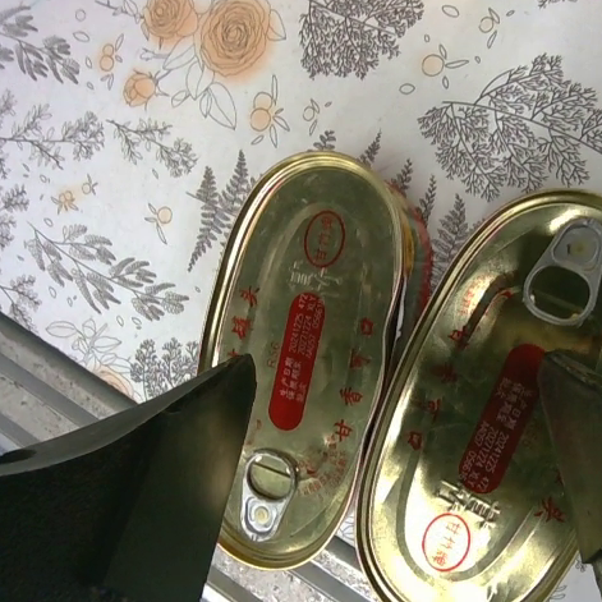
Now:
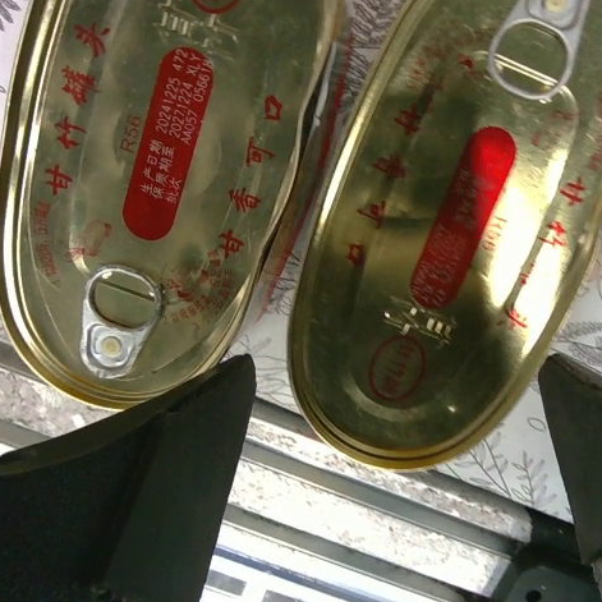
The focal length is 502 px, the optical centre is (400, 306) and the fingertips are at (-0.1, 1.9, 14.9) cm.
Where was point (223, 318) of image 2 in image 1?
[339, 491]
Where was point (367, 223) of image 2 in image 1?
[425, 415]
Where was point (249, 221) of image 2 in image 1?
[355, 412]
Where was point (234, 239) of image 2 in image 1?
[345, 427]
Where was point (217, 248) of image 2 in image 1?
[334, 434]
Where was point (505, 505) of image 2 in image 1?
out of view
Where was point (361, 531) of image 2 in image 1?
out of view
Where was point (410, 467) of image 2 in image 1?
out of view
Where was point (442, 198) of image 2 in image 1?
[487, 400]
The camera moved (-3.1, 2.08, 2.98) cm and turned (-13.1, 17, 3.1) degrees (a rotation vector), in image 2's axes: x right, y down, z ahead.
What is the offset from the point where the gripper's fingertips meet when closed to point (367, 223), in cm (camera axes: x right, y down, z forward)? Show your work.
In image 1: (425, 415)
Lens distortion: small
With the camera's turn undone = (425, 415) rotated by (13.1, -17, -3.1) degrees = (277, 302)
Shift in x = 277 - 367 = -90 px
Pixels from centre = 277 - 400 = -123 px
Depth = (focal length * move right - pixels from centre * move ahead) / shift = (502 * (-3.1) - (-123) * 2.98) / (-90) = (-1556.2 - (-366.54)) / (-90) = -1189.66 / (-90) = 13.2 cm
Right of the camera = (x - centre x) * depth / focal length = (367 - 400) * 13.2 / 502 = -0.9 cm
Down from the camera = (y - centre y) * depth / focal length = (223 - 306) * 13.2 / 502 = -2.2 cm
From the fingertips = (right, down, depth) - fingertips = (-0.9, -2.2, 13.2) - (-0.1, 1.9, 14.9) = (-0.8, -4.1, -1.7) cm
If I closed now, would that point be between the fingertips? no
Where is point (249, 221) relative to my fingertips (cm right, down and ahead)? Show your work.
In image 1: (355, 412)
Lens distortion: small
With the camera's turn undone = (355, 412) rotated by (13.1, -17, -3.1) degrees = (201, 305)
Shift in y = 305 - 221 = 84 px
Pixels from centre = 305 - 306 = -1 px
Depth = (focal length * move down - pixels from centre * move ahead) / shift = (502 * 2.08 - (-1) * 2.98) / 84 = (1044.16 - (-2.98)) / 84 = 1047.14 / 84 = 12.5 cm
Right of the camera = (x - centre x) * depth / focal length = (249 - 400) * 12.5 / 502 = -3.8 cm
Down from the camera = (y - centre y) * depth / focal length = (221 - 306) * 12.5 / 502 = -2.1 cm
From the fingertips = (right, down, depth) - fingertips = (-3.8, -2.1, 12.5) - (-0.1, 1.9, 14.9) = (-3.7, -4.0, -2.4) cm
If I closed now, would that point be between the fingertips? no
